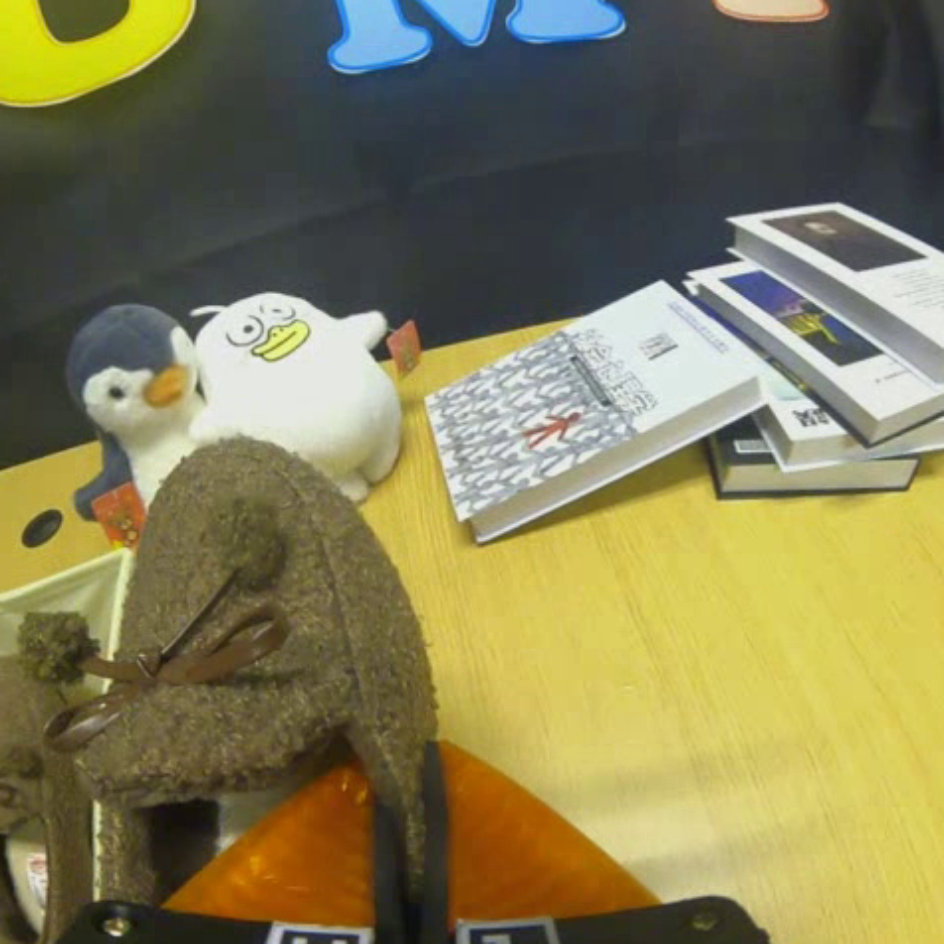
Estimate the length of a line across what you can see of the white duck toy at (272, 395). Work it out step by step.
True size ~ 14.6 cm
Opposite edges: (204, 393), (396, 400)
Apparent size = sqrt((396 - 204)**2 + (400 - 393)**2) = 192 px
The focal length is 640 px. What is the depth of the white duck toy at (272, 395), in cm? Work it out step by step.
Depth = focal length * true size / apparent size = 640 * 14.6 / 192 = 48.7 cm
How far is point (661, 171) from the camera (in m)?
0.619
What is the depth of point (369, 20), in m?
0.467
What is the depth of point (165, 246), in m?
0.610
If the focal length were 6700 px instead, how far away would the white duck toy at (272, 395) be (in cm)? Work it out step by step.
Depth = focal length * true size / apparent size = 6700 * 14.6 / 192 = 509.5 cm
